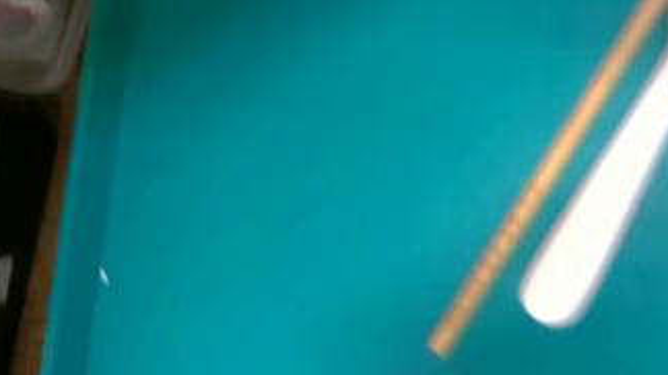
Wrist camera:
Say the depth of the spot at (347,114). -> 10.9 inches
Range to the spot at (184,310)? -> 11.8 inches
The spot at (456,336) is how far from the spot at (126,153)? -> 6.9 inches
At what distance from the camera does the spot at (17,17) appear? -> 12.9 inches
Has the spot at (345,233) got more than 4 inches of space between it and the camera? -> Yes
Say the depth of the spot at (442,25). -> 10.4 inches
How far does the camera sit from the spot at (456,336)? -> 9.9 inches
